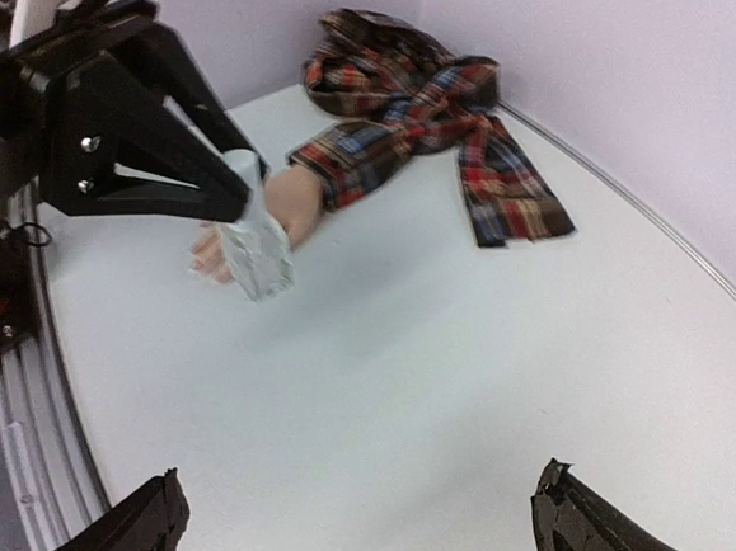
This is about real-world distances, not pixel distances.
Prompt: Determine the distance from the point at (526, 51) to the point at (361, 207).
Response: 39.0 cm

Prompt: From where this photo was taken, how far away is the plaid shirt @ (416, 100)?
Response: 57.4 cm

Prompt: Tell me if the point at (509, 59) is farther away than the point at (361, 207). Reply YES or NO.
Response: YES

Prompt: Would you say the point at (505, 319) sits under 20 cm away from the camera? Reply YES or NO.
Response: NO

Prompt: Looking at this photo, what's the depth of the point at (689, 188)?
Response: 47.8 cm

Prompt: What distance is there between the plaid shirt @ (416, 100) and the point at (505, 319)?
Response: 33.0 cm

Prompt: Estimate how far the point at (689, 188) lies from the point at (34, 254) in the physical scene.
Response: 87.4 cm

